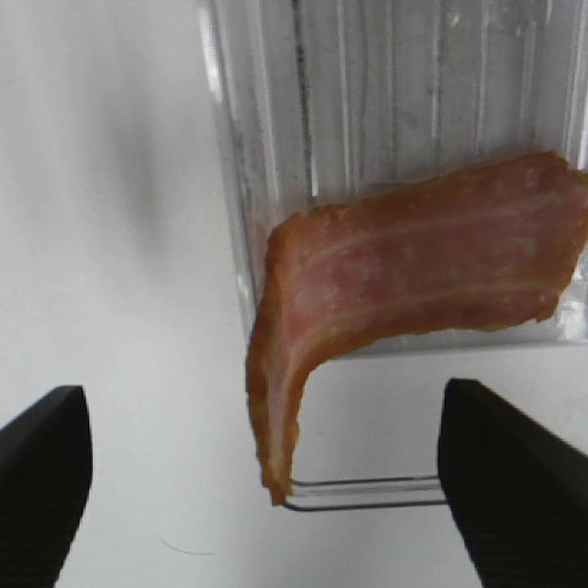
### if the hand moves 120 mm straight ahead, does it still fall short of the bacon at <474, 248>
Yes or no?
no

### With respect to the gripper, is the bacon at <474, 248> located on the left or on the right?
Looks like right.

